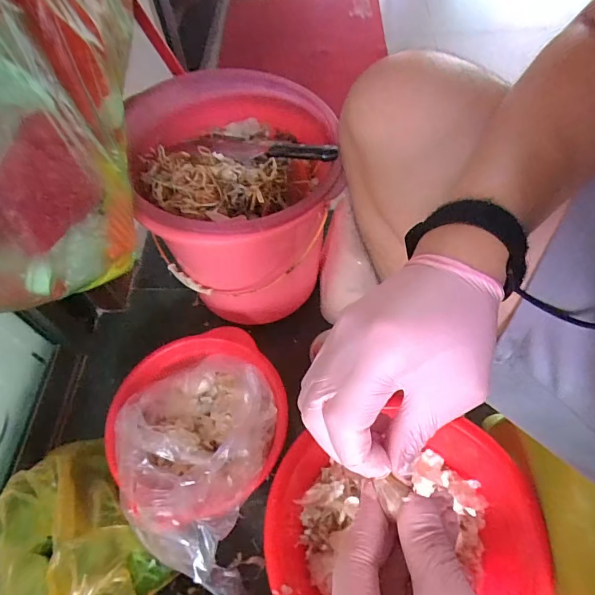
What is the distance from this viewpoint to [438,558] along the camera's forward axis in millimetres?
187

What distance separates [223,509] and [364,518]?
0.407 m

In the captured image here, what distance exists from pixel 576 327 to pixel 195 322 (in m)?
0.696

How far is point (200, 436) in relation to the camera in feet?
2.358

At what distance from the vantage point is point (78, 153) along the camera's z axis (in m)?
0.373

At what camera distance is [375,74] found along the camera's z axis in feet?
1.274

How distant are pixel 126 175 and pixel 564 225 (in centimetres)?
41.9

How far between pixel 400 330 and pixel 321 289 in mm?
629

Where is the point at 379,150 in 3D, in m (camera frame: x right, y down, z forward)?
(0.076, -0.137, 0.403)

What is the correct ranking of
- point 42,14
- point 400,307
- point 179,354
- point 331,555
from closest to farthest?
point 400,307, point 42,14, point 331,555, point 179,354

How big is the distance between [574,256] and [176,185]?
470 millimetres

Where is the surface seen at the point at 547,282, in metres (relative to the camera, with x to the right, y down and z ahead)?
(0.216, -0.013, 0.374)

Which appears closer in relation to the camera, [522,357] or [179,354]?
[522,357]

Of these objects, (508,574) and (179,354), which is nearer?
(508,574)

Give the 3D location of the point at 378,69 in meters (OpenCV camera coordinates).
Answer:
(0.073, -0.206, 0.390)

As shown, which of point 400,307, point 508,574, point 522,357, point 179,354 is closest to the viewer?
point 400,307

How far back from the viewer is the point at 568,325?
0.369 meters

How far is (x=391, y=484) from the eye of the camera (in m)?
0.215

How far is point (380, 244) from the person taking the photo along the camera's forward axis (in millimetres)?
483

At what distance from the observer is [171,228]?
1.826 feet

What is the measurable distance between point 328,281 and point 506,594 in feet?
1.697

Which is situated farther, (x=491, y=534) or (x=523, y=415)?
(x=491, y=534)

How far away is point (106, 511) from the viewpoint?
0.622m
